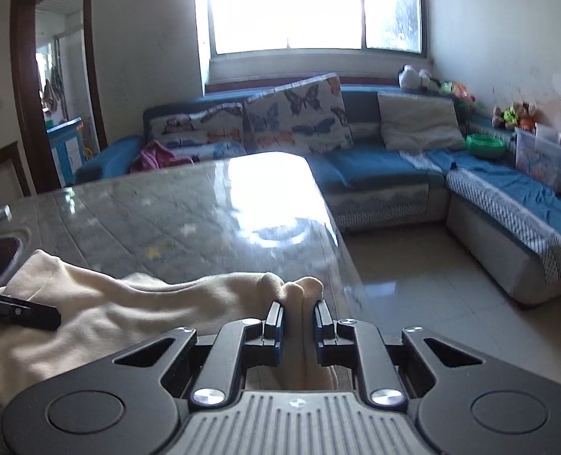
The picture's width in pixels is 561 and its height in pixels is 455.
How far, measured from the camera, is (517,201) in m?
1.014

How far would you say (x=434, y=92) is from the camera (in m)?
1.845

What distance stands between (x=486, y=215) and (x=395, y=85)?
1.516 m

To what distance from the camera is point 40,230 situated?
0.423 m

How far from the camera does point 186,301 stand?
18.8cm

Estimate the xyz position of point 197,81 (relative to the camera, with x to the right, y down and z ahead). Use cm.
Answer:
(-56.7, -97.6, 181.3)

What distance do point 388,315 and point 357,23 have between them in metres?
2.525

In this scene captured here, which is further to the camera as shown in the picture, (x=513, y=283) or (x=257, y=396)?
(x=513, y=283)

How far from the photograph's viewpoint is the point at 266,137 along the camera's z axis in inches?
69.47

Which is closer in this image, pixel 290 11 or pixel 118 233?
pixel 118 233

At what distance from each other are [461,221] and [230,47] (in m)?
2.295

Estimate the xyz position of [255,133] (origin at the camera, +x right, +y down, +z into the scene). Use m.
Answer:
(-0.155, -0.564, 1.764)

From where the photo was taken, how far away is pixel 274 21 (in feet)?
7.278

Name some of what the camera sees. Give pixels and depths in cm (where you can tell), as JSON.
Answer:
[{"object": "bright window", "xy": [290, 1]}, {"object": "plain beige cushion", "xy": [420, 124], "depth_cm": 176.0}, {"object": "green bowl", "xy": [485, 145], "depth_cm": 143.5}, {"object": "blue corner sofa", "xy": [379, 168], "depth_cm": 146.7}, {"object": "pink cloth", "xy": [154, 158], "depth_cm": 149.5}]

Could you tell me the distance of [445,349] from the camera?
0.244ft

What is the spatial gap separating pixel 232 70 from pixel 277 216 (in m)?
2.373

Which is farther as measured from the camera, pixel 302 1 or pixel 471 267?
pixel 302 1

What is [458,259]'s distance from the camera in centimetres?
128.9
